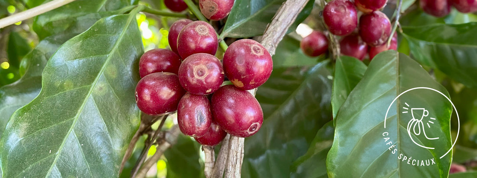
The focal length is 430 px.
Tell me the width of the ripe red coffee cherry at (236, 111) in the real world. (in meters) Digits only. 0.016
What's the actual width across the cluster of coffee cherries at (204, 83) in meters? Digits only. 0.036
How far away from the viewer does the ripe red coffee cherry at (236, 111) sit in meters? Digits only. 0.118
